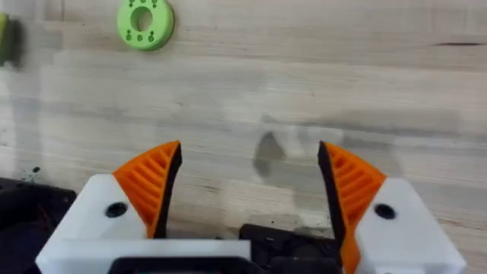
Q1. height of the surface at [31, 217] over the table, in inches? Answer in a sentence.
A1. Its height is 0.9 inches.

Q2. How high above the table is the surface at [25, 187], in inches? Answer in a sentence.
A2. It's 0.7 inches up.

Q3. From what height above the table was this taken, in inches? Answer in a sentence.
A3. It's 16.2 inches up.

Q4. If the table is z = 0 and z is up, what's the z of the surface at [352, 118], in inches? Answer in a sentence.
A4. Its height is 0.0 inches.

